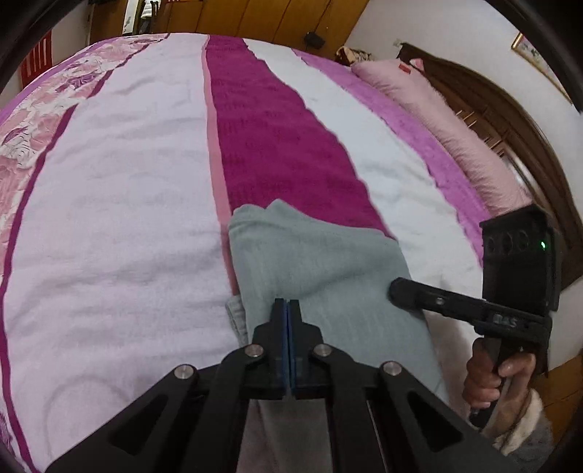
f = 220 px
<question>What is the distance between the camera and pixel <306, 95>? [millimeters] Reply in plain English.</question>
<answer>The depth of pixel <306, 95> is 400 millimeters.</answer>
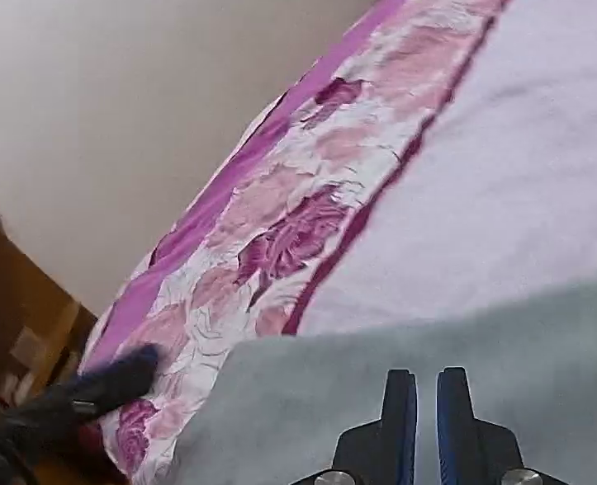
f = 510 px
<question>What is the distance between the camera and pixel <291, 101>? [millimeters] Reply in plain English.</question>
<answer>The depth of pixel <291, 101> is 749 millimeters.</answer>
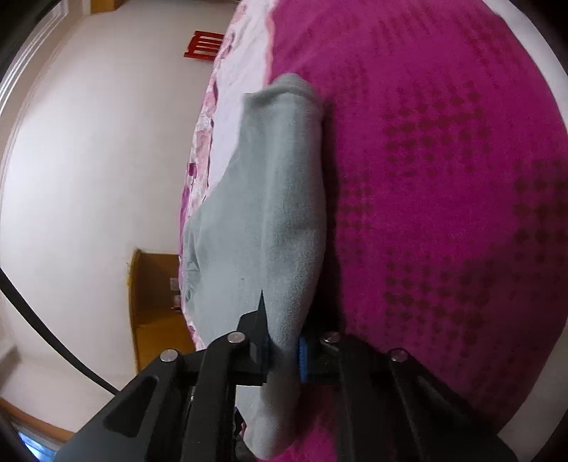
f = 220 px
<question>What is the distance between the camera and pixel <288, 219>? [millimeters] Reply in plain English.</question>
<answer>The depth of pixel <288, 219> is 89 millimeters.</answer>
